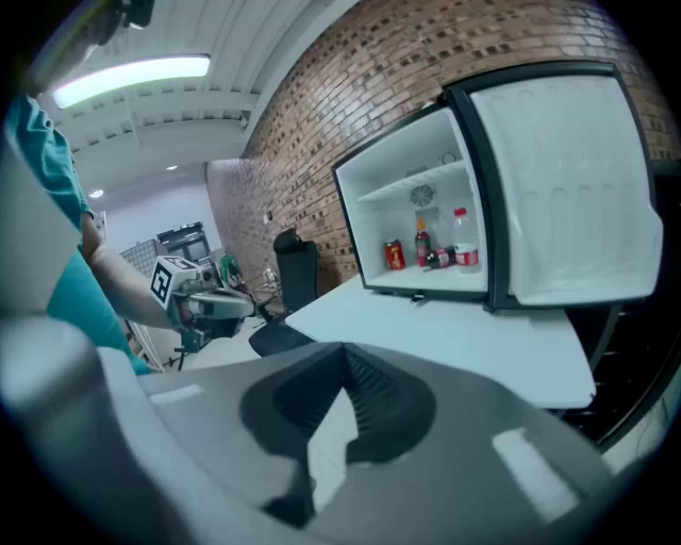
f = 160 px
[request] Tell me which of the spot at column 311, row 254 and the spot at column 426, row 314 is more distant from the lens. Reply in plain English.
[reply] The spot at column 311, row 254 is the more distant one.
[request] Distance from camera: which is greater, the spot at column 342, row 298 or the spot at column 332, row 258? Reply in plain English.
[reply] The spot at column 332, row 258.
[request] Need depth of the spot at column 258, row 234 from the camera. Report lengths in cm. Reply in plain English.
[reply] Around 204.3 cm.
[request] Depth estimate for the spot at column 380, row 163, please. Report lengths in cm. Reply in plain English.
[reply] About 47.3 cm from the camera.
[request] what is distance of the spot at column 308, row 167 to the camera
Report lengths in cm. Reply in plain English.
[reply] 103.3 cm from the camera.
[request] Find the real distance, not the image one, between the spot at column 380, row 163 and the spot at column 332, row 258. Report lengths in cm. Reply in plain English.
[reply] Approximately 79.1 cm.
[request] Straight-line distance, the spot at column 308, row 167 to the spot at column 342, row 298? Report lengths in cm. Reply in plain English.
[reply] The distance is about 96.0 cm.
